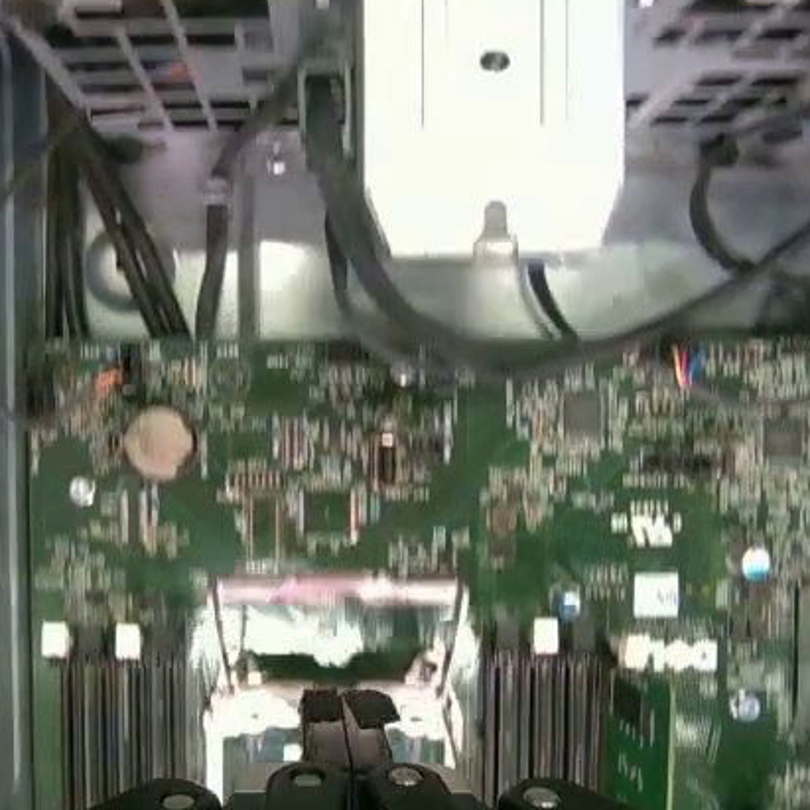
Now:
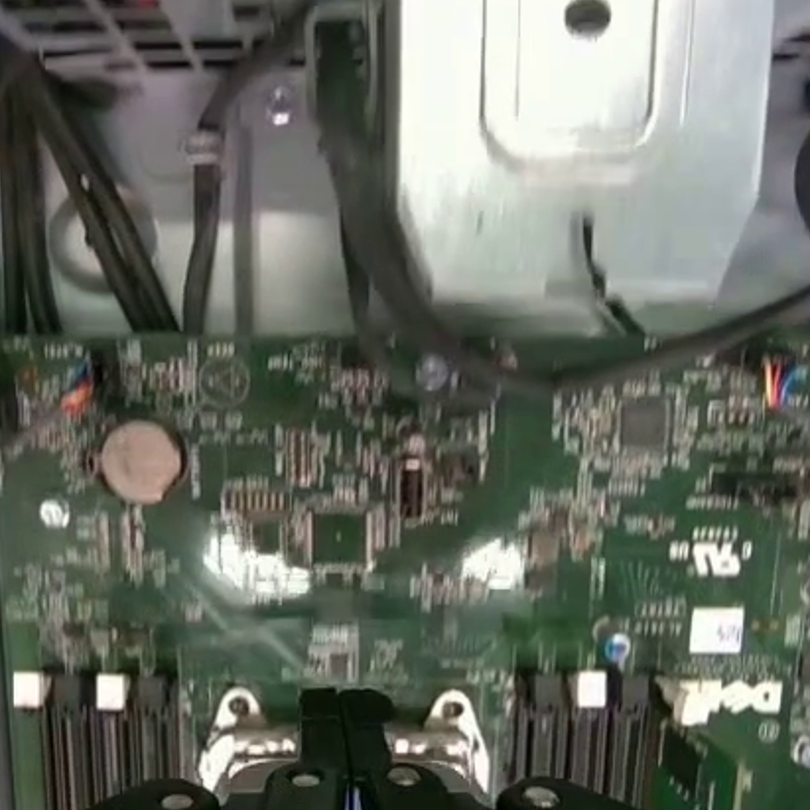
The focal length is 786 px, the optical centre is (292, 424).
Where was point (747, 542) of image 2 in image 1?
[677, 516]
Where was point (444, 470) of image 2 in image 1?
[415, 452]
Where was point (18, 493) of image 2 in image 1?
[52, 475]
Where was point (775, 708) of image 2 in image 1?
[712, 666]
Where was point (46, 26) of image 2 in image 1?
[98, 88]
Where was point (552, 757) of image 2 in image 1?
[518, 708]
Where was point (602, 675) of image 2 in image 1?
[553, 622]
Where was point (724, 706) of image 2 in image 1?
[668, 666]
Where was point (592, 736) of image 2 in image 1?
[552, 687]
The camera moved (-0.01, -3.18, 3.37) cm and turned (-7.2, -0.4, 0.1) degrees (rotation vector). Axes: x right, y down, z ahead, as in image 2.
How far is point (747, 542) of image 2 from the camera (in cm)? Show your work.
Match in image 1: (677, 516)
Lens distortion: small
Without the rotation = (677, 516) rotated by (7.2, 0.4, -0.1) degrees = (681, 416)
Shift in y = 416 - 542 = -126 px
Pixels from centre = 416 - 424 = -8 px
Depth = (focal length * move down - pixels from centre * move ahead) / shift = (786 * (-3.18) - (-8) * 3.37) / (-126) = (-2499.48 - (-26.96)) / (-126) = -2472.52 / (-126) = 19.6 cm
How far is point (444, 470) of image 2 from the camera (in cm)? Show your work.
Match in image 1: (415, 452)
Lens distortion: small
Without the rotation = (415, 452) rotated by (7.2, 0.4, -0.1) degrees = (421, 353)
Shift in y = 353 - 470 = -117 px
Pixels from centre = 353 - 424 = -71 px
Depth = (focal length * move down - pixels from centre * move ahead) / shift = (786 * (-3.18) - (-71) * 3.37) / (-117) = (-2499.48 - (-239.27)) / (-117) = -2260.21 / (-117) = 19.3 cm
